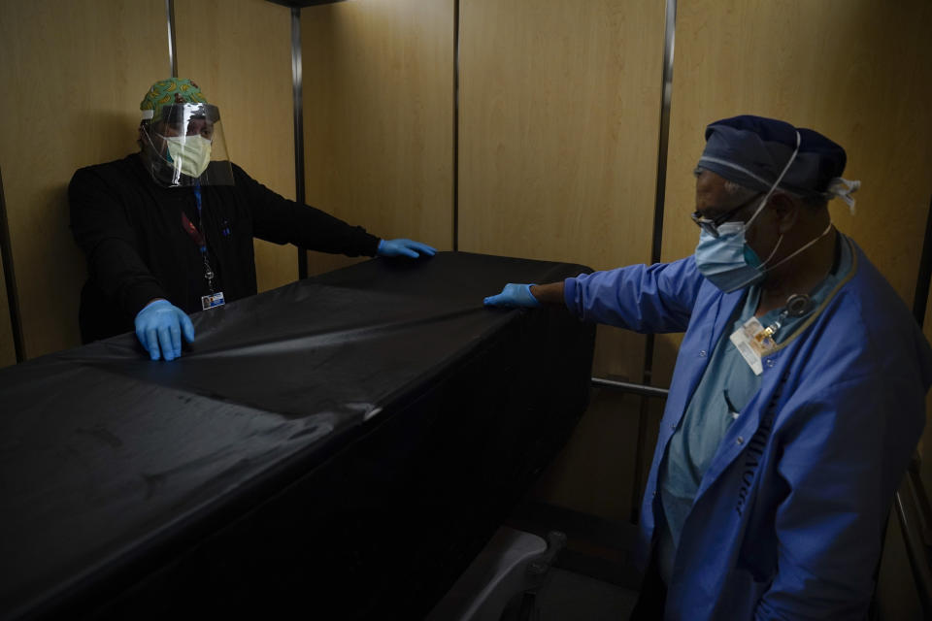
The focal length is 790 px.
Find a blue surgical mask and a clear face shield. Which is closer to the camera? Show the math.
Blue surgical mask: pixel (735, 250), depth: about 117.8 cm
Clear face shield: pixel (186, 147), depth: about 177.5 cm
Comparison: 117.8 < 177.5
Answer: blue surgical mask
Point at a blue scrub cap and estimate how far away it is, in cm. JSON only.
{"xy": [771, 153], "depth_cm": 112.9}
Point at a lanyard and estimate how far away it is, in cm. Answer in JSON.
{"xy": [199, 239], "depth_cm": 187.5}
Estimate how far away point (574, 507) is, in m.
2.326
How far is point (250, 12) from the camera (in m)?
2.262
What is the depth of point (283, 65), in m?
2.424
